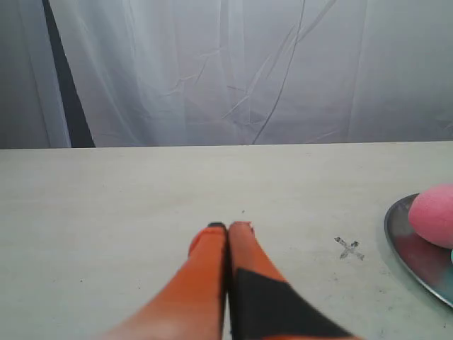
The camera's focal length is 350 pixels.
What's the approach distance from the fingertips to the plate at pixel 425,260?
Close to 23.4 cm.
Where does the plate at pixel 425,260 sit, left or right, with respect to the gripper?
Going by the photo, right.
